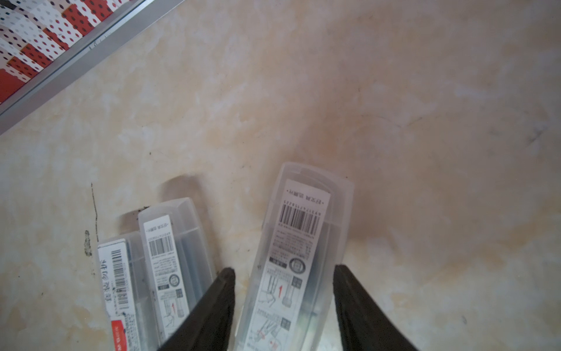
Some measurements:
The compass case at (x=306, y=212) within 16 mm of the fingers' ends? Answer yes or no. -> No.
